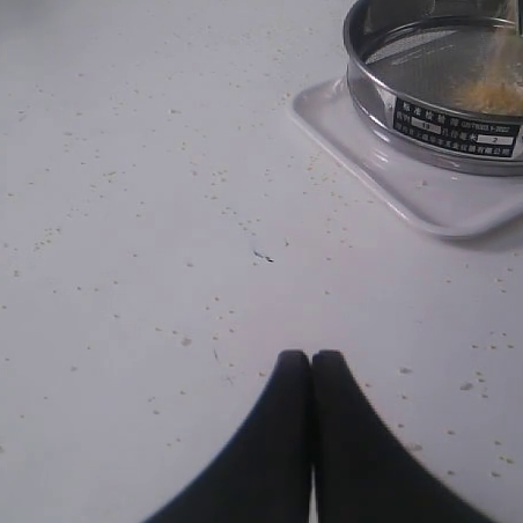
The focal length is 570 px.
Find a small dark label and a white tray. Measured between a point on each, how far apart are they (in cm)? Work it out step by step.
Small dark label: at (433, 127), depth ≈ 34.3 cm
White tray: at (446, 203), depth ≈ 34.4 cm
Offset in the image plane ≈ 4.6 cm
Depth offset = 34.4 − 34.3 = 0.1 cm
Straight-line distance = √(offset in the image plane² + depth offset²) = √(4.6² + 0.1²) = 4.6 cm
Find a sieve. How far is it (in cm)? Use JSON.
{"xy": [417, 43], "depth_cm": 45.8}
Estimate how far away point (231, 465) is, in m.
0.075
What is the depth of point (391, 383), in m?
0.256
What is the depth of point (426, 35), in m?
0.465
